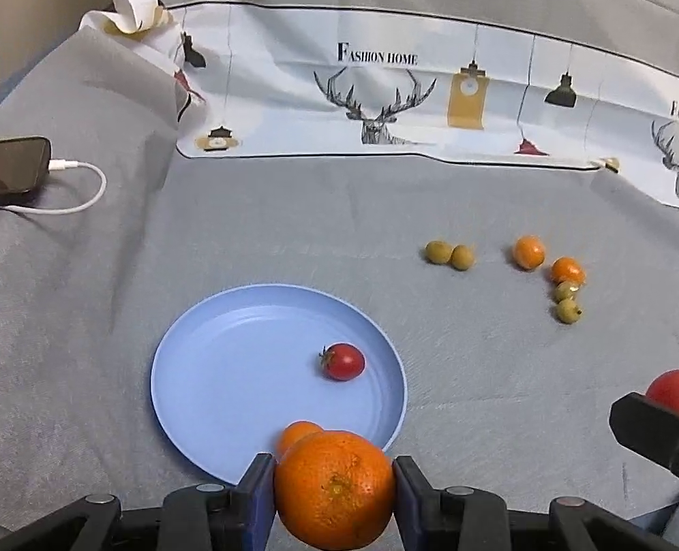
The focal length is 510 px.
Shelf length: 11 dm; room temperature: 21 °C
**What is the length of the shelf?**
11 dm

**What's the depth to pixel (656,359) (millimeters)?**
489 mm

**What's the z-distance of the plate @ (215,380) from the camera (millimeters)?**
389 mm

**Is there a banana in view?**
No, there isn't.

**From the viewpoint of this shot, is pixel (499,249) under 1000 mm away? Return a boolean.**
True

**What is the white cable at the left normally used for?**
It is normally used to charge a device such as a phone.

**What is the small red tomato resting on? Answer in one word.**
Plate

